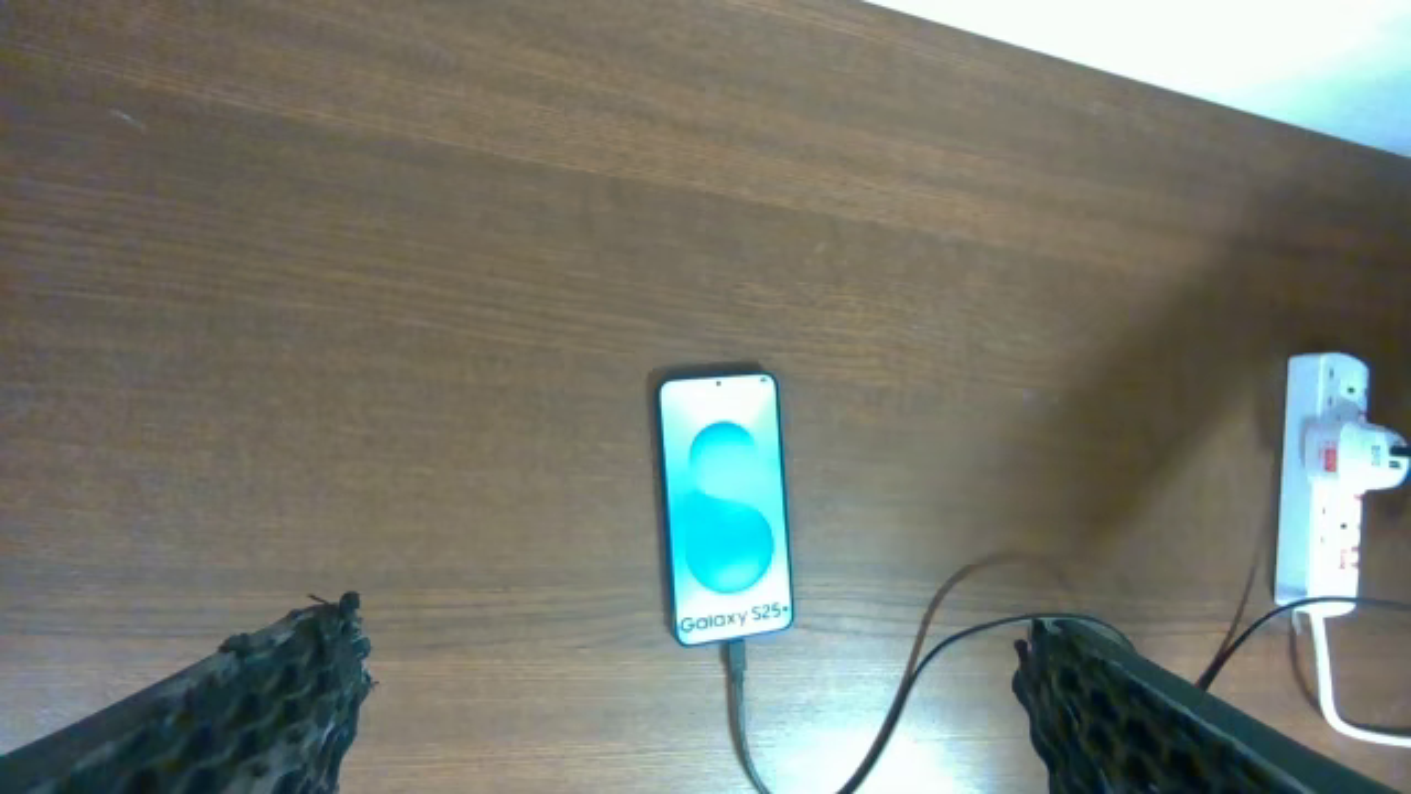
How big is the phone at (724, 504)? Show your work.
Real size: about 15.7 cm
Opposite edges: (715, 376), (734, 638)
Apparent size = sqrt((734 - 715)^2 + (638 - 376)^2) = 263 px
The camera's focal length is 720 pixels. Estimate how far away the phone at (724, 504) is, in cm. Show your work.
Distance = focal length * real size / apparent size = 720 * 15.7 / 263 = 43.0 cm
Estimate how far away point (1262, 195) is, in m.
0.584
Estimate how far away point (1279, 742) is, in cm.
6.3
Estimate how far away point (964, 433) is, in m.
0.491
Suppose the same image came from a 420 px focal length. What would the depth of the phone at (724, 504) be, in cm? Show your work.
Distance = focal length * real size / apparent size = 420 * 15.7 / 263 = 25.1 cm
